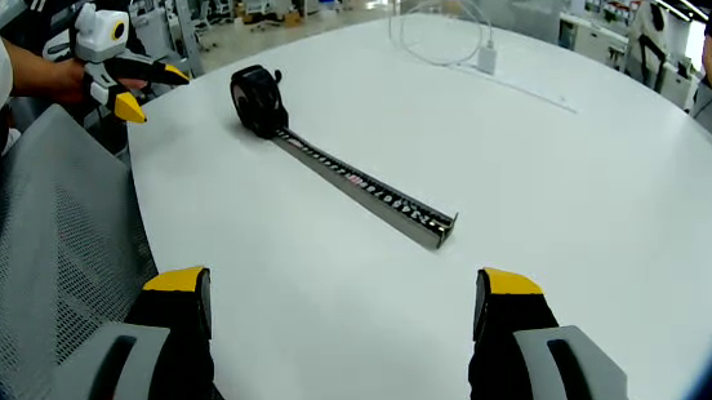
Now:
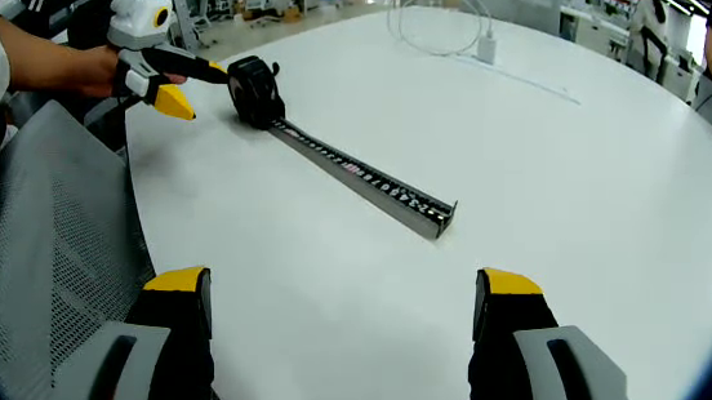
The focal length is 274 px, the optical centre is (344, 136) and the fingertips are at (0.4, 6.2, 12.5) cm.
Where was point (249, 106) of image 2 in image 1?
[253, 115]
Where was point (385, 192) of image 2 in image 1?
[387, 204]
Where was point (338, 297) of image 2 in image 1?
[337, 300]
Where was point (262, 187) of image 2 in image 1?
[266, 196]
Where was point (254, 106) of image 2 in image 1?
[258, 115]
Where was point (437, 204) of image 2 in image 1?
[438, 215]
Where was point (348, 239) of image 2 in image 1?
[351, 248]
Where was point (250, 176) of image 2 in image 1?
[252, 182]
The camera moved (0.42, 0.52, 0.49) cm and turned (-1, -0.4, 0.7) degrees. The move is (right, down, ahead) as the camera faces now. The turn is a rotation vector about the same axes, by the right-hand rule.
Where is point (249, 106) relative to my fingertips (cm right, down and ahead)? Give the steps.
Match in image 1: (253, 115)
Lens distortion: small
With the camera's turn undone = (253, 115) rotated by (1, 0.4, -0.7) degrees = (255, 111)
Parallax in x = 255 - 249 = 6 px, too small to triangulate
Depth by eye ≈ 33.7 cm
Right of the camera ≈ -12.3 cm
Down from the camera ≈ -3.8 cm
From the fingertips = (right, down, depth) - fingertips = (-12.3, -3.8, 33.7) - (0.4, 6.2, 12.5) = (-12.7, -10.0, 21.2) cm
Between the fingers? no
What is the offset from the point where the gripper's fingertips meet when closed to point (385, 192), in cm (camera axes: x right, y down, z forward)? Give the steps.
Match in image 1: (387, 204)
Lens distortion: small
With the camera's turn undone = (387, 204) rotated by (1, 0.4, -0.7) degrees = (390, 198)
Parallax in y = 198 - 192 = 6 px, too small to triangulate
Depth by eye ≈ 22.2 cm
Right of the camera ≈ 3.3 cm
Down from the camera ≈ 4.7 cm
From the fingertips = (right, down, depth) - fingertips = (3.3, 4.7, 22.2) - (0.4, 6.2, 12.5) = (2.9, -1.5, 9.7) cm
Between the fingers? no
